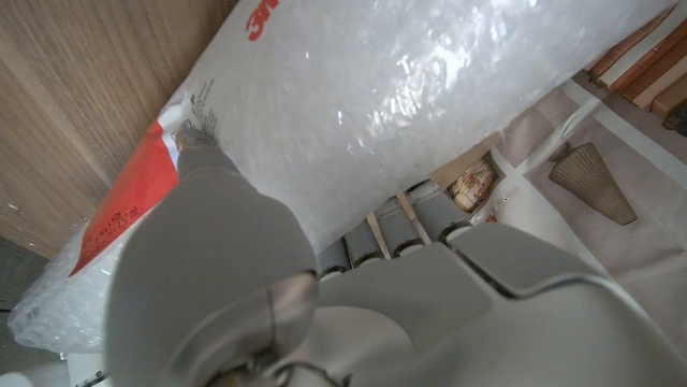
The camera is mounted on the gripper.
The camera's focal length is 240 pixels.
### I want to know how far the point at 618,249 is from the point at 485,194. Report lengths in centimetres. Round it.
about 22 cm

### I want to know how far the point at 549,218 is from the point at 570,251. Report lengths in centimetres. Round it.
about 6 cm

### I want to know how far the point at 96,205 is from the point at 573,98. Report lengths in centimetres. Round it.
about 67 cm

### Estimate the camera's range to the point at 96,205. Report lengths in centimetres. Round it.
about 26 cm

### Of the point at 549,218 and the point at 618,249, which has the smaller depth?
the point at 618,249

